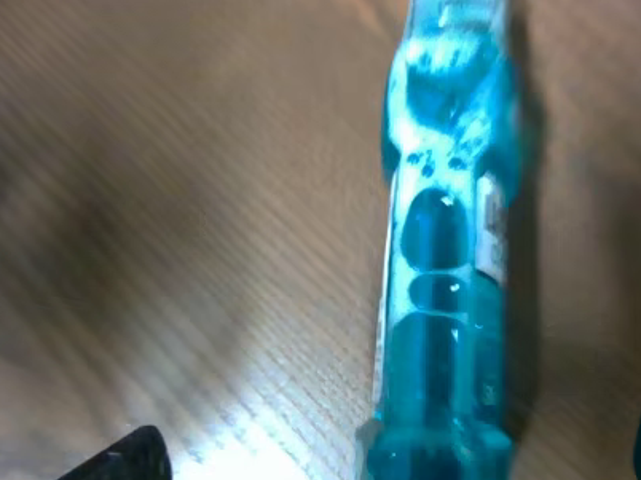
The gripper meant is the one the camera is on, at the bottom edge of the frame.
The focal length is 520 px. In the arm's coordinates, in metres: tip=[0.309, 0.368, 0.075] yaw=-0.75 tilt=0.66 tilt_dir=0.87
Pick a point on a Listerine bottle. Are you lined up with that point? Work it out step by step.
Listerine bottle: pixel (434, 444)
Going straight down, the gripper lands at: (389, 462)
Error right in the picture ≈ 0.009 m
Error up in the picture ≈ 0.004 m
Picture right, in the arm's axes = (cos(yaw), sin(yaw)) = (cos(-0.75), sin(-0.75)) = (0.732, -0.682)
Picture up, in the arm's axes = (-sin(yaw), cos(yaw)) = (0.682, 0.732)
Move = error right * picture right + error up * picture up = 0.009 * (0.732, -0.682) + 0.004 * (0.682, 0.732) = (0.009, -0.003) m
Goal = tip + move = (0.309, 0.368) + (0.009, -0.003) = (0.318, 0.365) m
Length of the move = sqrt(0.009^2 + (-0.003)^2) = 0.009 m
Lined up (within 0.02 m)? 0.009 < 0.02, so yes
